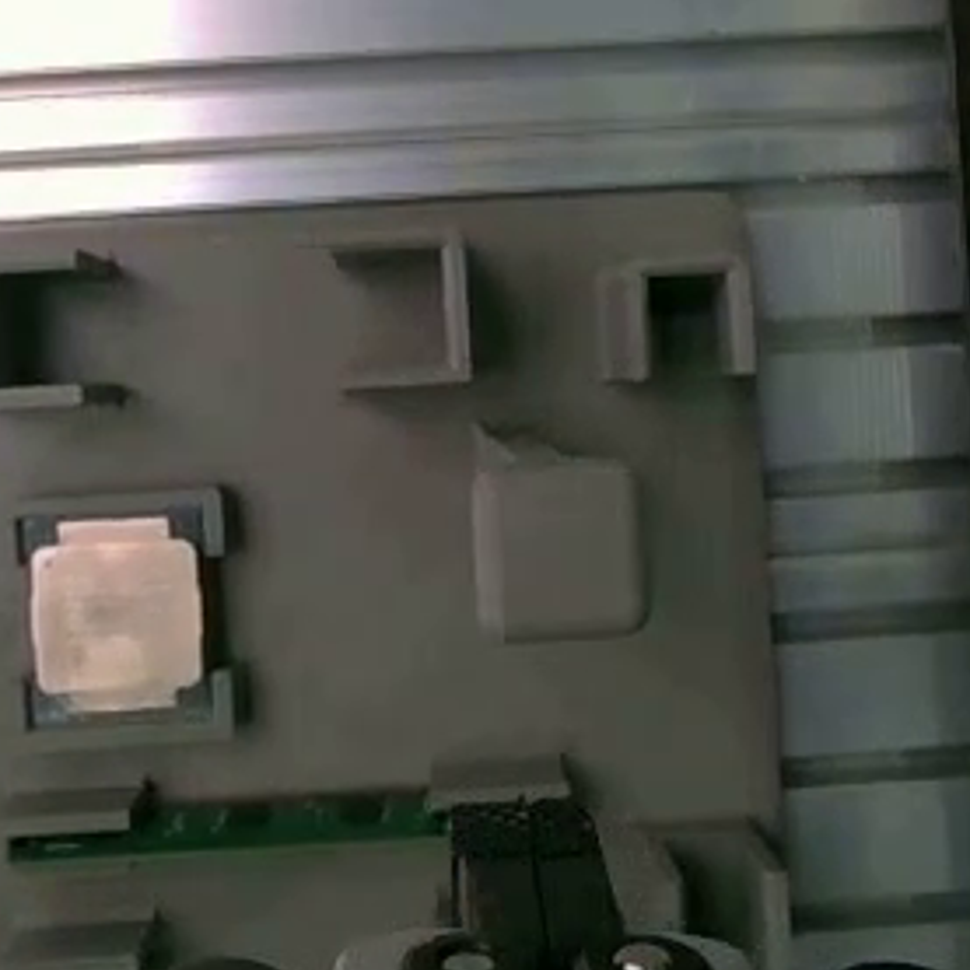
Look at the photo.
Q: Determine the physical width of the rounded post at pixel 551,530.
A: 1.1 inches
Q: Depth of the thin green strip at pixel 271,817 from the viewer?
A: 14.0 inches
Q: How far off is the rounded post at pixel 551,530 from whoever took this picture?
A: 9.2 inches
